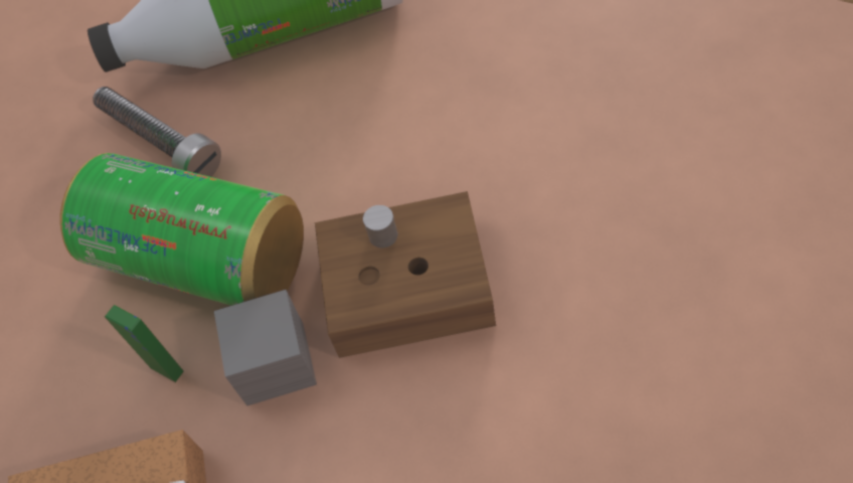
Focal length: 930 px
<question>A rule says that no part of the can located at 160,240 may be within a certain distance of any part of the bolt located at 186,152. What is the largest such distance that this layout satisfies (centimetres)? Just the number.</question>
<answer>1.2</answer>
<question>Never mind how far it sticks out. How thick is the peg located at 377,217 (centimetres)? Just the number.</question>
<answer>1.6</answer>
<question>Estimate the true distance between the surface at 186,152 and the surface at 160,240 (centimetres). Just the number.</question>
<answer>8.7</answer>
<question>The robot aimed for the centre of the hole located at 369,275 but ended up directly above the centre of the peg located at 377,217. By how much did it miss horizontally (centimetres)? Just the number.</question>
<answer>2.6</answer>
